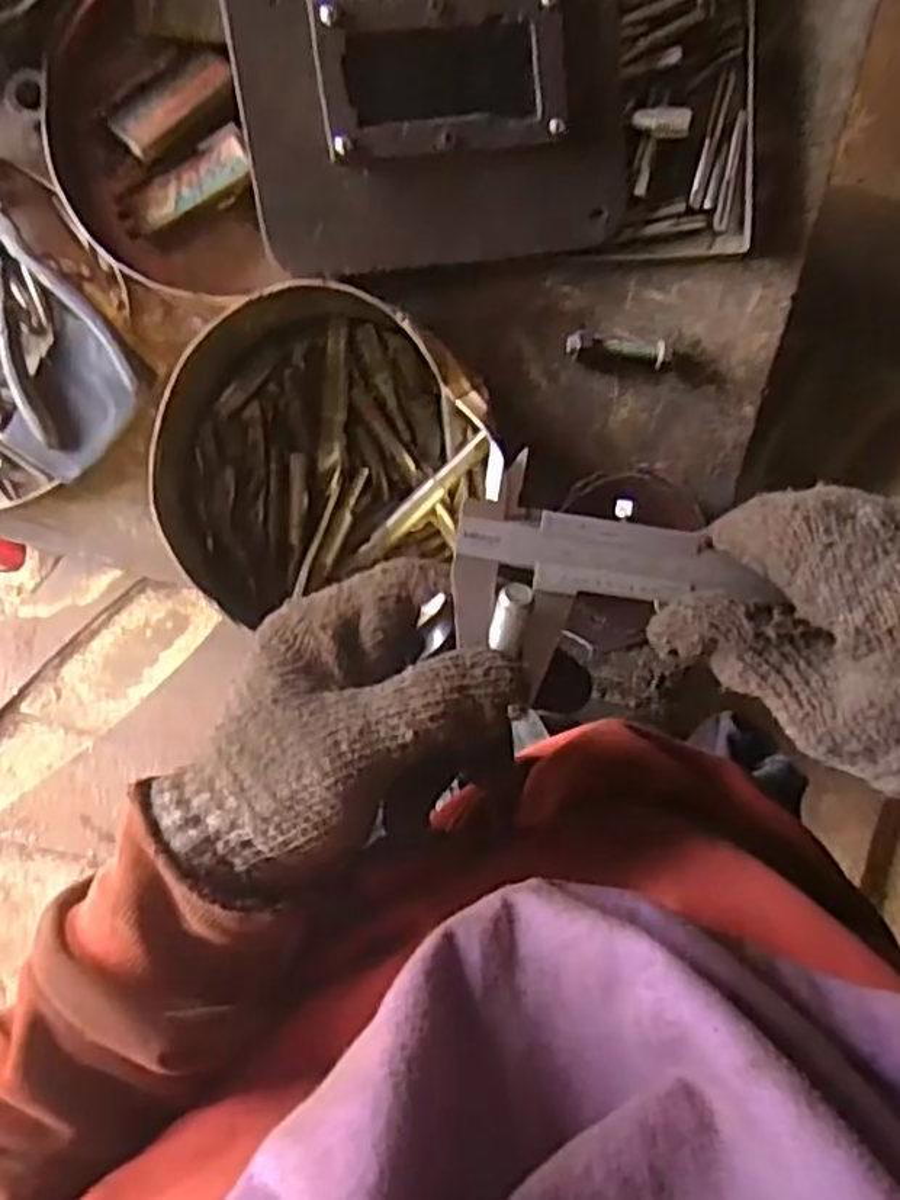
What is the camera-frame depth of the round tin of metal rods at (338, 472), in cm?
48.8
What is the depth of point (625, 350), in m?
0.515
